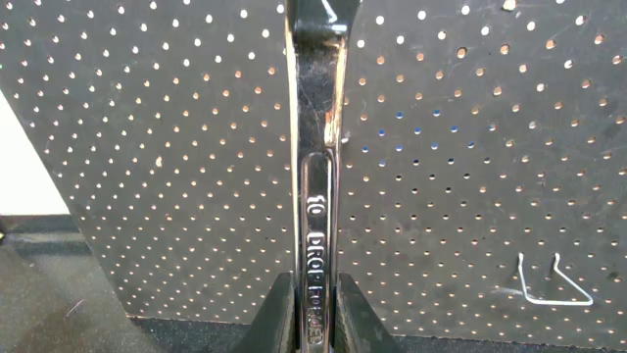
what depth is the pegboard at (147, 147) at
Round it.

Roughly 28 cm.

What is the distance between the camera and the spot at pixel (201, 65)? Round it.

24 cm.

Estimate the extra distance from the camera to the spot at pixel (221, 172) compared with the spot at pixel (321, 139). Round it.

21 cm farther.

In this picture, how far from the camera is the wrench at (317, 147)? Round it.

The depth is 8 cm.

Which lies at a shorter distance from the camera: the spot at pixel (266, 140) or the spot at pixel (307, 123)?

The spot at pixel (307, 123) is nearer.

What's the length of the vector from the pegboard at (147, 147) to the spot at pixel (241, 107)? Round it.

About 10 cm, straight-line.

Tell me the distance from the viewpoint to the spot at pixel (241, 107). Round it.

Around 25 cm.

